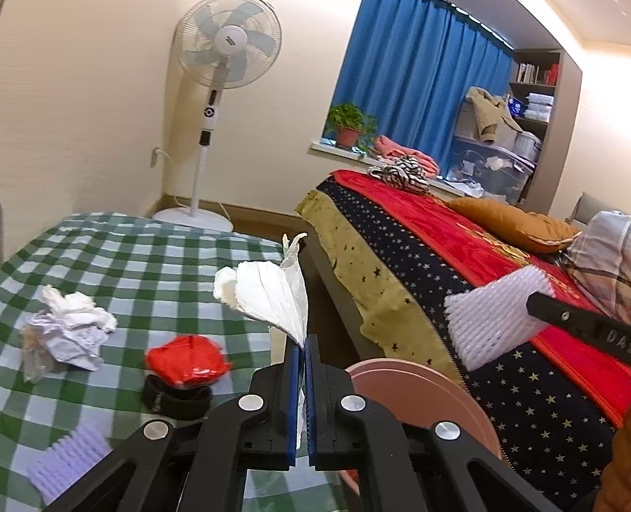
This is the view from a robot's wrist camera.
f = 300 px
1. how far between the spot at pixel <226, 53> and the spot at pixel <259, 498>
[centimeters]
~129.6 centimetres
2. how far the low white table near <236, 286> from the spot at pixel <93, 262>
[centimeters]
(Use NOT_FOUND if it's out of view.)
NOT_FOUND
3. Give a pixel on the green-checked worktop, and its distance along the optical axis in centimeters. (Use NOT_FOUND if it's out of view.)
<144, 261>, 44.5 centimetres
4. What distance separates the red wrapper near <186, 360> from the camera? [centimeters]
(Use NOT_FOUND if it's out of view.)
~26.8 centimetres
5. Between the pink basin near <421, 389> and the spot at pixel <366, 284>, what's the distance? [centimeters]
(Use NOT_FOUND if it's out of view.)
~34.6 centimetres
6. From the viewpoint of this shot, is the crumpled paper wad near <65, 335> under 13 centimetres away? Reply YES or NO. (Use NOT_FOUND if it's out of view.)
NO
